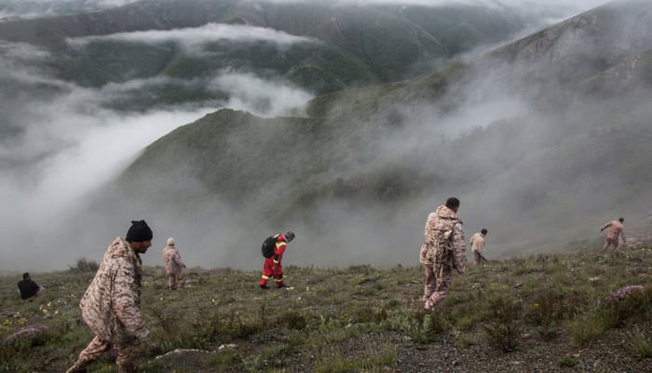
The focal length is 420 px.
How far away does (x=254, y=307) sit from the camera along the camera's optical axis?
38.5 ft

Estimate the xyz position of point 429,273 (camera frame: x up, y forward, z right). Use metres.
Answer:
(-1.76, 8.46, 2.10)

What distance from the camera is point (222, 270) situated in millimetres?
25312

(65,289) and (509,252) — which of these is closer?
(65,289)

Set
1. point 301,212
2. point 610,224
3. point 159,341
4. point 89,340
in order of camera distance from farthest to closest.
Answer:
point 301,212 > point 610,224 > point 89,340 > point 159,341

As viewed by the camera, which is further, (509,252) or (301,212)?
(301,212)

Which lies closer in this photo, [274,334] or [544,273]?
[274,334]

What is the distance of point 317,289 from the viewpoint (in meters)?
13.7

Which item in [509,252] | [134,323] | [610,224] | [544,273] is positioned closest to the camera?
[134,323]

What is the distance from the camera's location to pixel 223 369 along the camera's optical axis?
6.23 m

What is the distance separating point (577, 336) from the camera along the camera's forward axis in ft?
18.6

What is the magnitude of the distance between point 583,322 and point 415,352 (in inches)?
96.2

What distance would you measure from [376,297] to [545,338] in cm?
644

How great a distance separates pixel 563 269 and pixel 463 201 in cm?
4319

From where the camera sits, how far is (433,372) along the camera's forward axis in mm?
5484

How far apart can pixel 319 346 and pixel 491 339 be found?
2.58 metres

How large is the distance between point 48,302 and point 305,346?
44.9 feet

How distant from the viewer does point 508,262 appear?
639 inches

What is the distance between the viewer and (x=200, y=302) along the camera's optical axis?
43.8ft

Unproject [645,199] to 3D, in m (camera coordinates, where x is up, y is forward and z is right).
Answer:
(-1.12, 37.22, 28.36)

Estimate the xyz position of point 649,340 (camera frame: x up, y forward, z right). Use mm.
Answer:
(-1867, 5070, 3920)

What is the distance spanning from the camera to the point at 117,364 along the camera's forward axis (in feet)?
19.4

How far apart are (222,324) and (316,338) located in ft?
6.44
